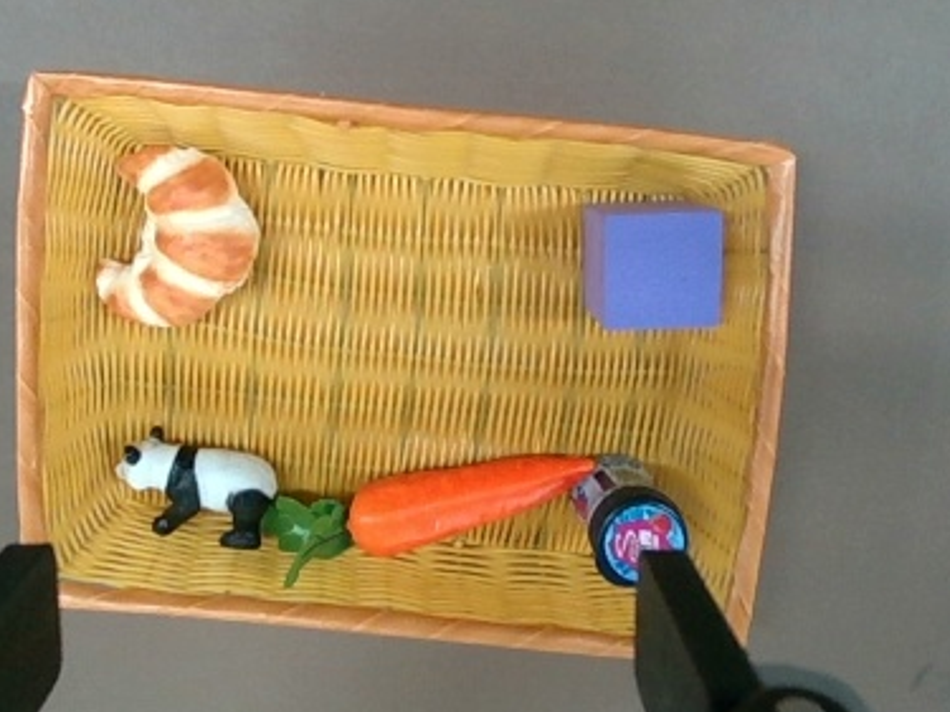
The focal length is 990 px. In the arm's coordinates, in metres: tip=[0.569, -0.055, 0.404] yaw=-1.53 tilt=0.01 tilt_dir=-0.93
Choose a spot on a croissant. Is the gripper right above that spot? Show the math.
Croissant: pixel (201, 231)
Spot straight below the gripper: (384, 288)
Gap right in the picture ≈ -0.094 m
Gap up in the picture ≈ 0.038 m
Picture right, in the arm's axes = (cos(yaw), sin(yaw)) = (cos(-1.53), sin(-1.53)) = (0.041, -0.999)
Picture up, in the arm's axes = (-sin(yaw), cos(yaw)) = (0.999, 0.041)
Move = gap right · picture right + gap up · picture up = -0.094 · (0.041, -0.999) + 0.038 · (0.999, 0.041) = (0.034, 0.095) m
Target = tip + move = (0.569, -0.055) + (0.034, 0.095) = (0.603, 0.040) m
Distance to move = √(0.034² + 0.095²) = 0.101 m
Lined up (within 0.02 m)? 0.101 ≥ 0.02, so no
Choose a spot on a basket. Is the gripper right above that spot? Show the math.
Basket: pixel (409, 328)
Spot straight below the gripper: (384, 288)
Gap right in the picture ≈ 0.013 m
Gap up in the picture ≈ -0.024 m
Picture right, in the arm's axes = (cos(yaw), sin(yaw)) = (cos(-1.53), sin(-1.53)) = (0.041, -0.999)
Picture up, in the arm's axes = (-sin(yaw), cos(yaw)) = (0.999, 0.041)
Move = gap right · picture right + gap up · picture up = 0.013 · (0.041, -0.999) + (-0.024) · (0.999, 0.041) = (-0.023, -0.014) m
Target = tip + move = (0.569, -0.055) + (-0.023, -0.014) = (0.546, -0.069) m
Distance to move = √((-0.023)² + (-0.014)²) = 0.027 m
Lined up (within 0.02 m)? 0.027 ≥ 0.02, so no
